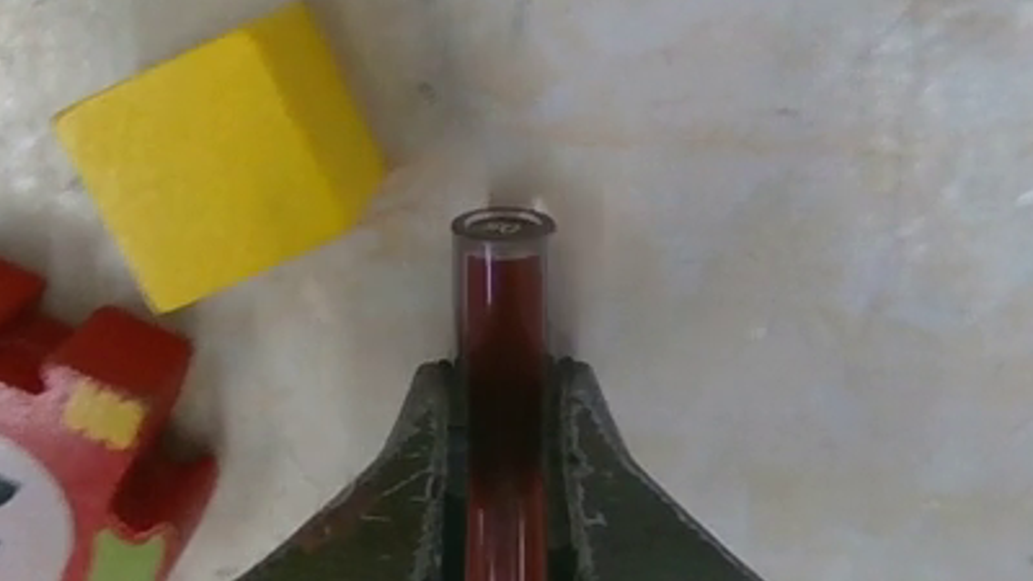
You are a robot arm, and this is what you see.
Is the yellow cube at (220, 148) small enough across to fit a 1.3 cm opening? Answer yes or no. no
Straight-line distance, the yellow cube at (220, 148) to the thin dark red makeup stick at (502, 300) in centimetres? No need to be exact. 4
